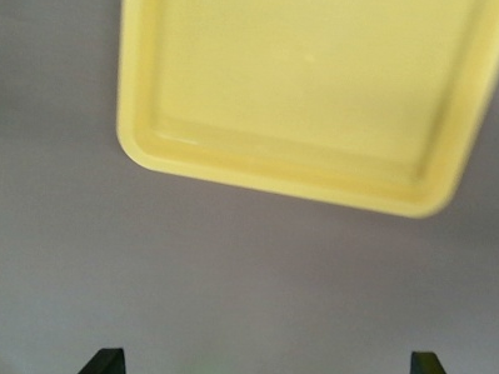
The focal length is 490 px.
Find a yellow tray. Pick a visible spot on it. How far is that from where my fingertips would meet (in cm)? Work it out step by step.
Where the fingertips would meet: at (273, 363), depth ≈ 16.4 cm
Yellow tray: at (318, 38), depth ≈ 45.1 cm
Ahead = object depth - fingertip depth = 45.1 - 16.4 = 28.7 cm
Right of the fingertips ≈ 2.2 cm
Down from the fingertips ≈ -19.8 cm
Straight-line distance = √(ahead² + right² + down²) = √(28.7² + 2.2² + (-19.8)²) = 34.9 cm
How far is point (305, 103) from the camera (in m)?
0.477
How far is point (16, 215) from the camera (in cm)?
52.3
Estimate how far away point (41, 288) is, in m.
0.566
